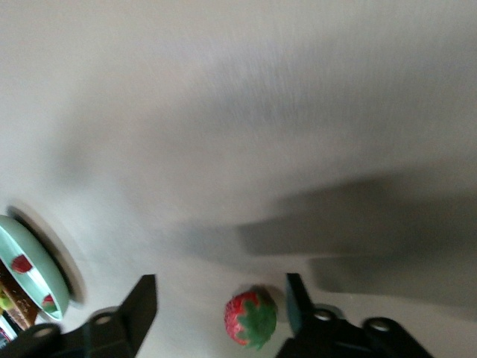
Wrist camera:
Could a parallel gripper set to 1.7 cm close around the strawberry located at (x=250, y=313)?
nope
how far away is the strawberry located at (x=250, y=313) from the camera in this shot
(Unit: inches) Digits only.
7.0
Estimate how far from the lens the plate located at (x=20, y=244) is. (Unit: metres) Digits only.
0.384
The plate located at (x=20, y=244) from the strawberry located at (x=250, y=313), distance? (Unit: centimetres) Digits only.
36.6
